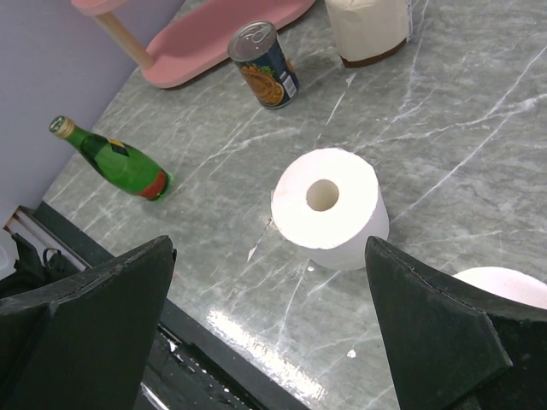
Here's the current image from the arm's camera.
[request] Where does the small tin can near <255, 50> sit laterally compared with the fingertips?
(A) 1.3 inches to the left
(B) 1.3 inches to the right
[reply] A
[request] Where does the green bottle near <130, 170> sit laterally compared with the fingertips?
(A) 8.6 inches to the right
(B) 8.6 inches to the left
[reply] B
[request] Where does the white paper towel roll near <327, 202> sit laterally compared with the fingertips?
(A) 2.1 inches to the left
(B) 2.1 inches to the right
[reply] B
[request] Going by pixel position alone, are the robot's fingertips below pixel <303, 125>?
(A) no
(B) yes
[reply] B
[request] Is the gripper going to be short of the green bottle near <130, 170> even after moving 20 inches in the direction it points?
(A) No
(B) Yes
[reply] A
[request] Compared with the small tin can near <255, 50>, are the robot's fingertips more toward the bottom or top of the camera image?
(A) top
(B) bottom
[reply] B
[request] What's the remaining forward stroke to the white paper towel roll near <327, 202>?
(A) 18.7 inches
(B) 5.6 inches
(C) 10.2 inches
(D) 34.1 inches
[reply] B
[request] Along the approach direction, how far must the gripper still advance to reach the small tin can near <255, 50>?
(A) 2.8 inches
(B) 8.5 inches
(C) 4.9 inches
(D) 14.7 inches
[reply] D
